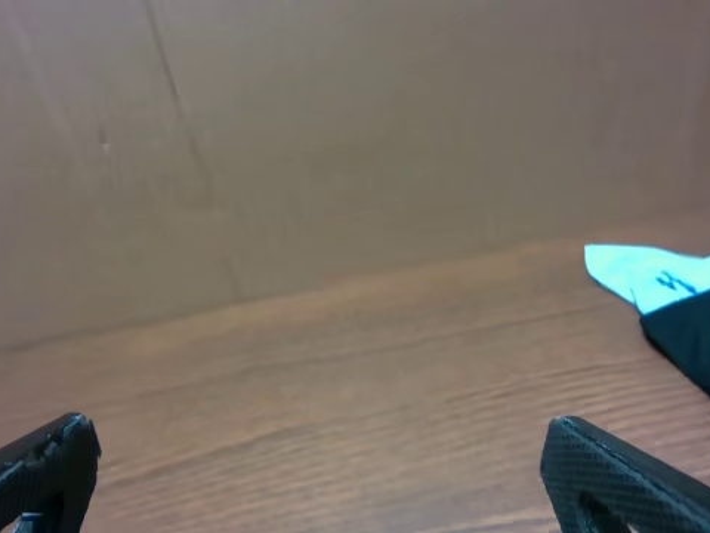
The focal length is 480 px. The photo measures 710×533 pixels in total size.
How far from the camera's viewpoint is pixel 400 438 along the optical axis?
39.2 centimetres

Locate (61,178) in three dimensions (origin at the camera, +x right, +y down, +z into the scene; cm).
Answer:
(-35.6, -10.7, 55.4)

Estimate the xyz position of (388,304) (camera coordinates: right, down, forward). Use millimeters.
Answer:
(39, 45, 575)

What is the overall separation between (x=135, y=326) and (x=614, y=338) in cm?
57.0

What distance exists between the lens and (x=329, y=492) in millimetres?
356

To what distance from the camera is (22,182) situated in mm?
551

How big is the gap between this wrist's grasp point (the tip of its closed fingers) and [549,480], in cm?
4.6

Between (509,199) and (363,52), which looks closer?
(363,52)

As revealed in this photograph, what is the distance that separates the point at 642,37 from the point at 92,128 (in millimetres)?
637

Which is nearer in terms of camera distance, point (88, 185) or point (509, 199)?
point (88, 185)

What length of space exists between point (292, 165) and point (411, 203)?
160 mm

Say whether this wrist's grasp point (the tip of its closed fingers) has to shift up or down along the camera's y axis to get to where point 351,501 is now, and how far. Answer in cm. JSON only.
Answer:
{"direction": "down", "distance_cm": 13.5}

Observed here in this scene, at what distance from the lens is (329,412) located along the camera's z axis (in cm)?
43.1

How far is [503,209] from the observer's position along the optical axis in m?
0.637

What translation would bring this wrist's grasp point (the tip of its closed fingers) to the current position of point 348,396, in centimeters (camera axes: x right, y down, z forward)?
(0.1, 8.6, 35.2)

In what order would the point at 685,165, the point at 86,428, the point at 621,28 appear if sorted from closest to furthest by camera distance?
1. the point at 86,428
2. the point at 621,28
3. the point at 685,165

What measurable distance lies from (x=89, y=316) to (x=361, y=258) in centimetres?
38.6

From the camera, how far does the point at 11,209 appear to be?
1.848 feet

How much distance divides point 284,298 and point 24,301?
0.358 meters

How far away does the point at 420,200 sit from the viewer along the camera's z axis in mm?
620

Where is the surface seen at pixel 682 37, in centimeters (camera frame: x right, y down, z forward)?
(36.9, -25.9, 56.6)

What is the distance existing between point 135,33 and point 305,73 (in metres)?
0.187

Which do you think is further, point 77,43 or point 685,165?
point 685,165

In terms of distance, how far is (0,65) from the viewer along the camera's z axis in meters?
0.492

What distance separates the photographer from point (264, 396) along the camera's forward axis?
0.467 metres

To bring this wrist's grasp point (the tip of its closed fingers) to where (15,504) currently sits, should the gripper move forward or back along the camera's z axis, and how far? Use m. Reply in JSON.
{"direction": "back", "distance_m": 0.027}

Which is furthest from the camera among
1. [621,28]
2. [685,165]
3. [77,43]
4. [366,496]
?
[685,165]
